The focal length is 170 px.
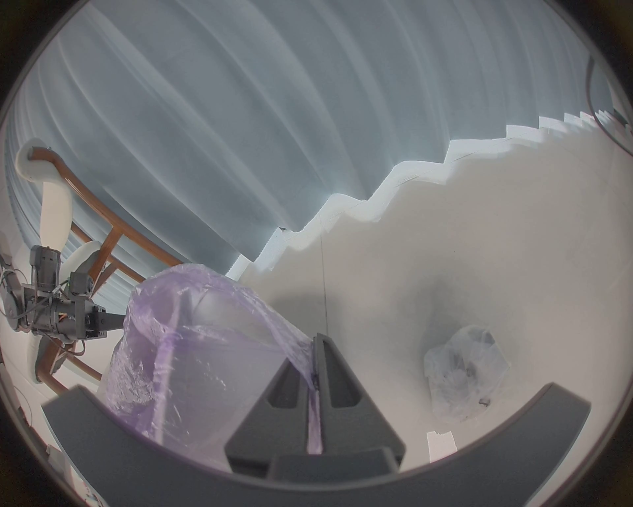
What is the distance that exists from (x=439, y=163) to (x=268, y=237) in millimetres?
546

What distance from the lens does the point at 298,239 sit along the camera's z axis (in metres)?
0.46

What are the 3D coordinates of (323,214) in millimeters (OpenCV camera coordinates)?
(21, -114, 479)

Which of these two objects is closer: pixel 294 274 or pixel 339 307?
pixel 339 307

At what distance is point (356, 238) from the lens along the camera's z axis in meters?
0.36

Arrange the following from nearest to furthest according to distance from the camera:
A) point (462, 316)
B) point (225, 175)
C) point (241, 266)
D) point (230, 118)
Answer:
point (462, 316) → point (230, 118) → point (225, 175) → point (241, 266)

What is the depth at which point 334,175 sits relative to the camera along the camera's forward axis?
396 millimetres

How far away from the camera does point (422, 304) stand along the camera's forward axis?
21.9 cm

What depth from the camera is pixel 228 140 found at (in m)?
0.30

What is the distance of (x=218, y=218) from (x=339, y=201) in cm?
34.1

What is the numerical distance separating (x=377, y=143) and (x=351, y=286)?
32.3 centimetres

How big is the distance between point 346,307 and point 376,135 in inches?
14.50

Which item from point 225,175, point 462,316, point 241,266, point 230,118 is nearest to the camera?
point 462,316

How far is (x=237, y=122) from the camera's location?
0.947 feet

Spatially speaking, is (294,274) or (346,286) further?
(294,274)

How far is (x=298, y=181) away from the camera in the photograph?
40.6 centimetres

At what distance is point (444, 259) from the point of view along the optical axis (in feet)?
0.78

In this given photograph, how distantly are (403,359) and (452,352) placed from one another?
0.07 metres

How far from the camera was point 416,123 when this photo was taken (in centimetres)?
29.7

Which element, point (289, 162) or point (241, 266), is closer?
point (289, 162)

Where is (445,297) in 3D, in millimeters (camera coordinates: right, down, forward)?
(188, 63, 207)

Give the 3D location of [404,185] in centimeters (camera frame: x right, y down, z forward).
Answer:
(22.7, -17.5, 38.7)

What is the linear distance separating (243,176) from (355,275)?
33.5cm
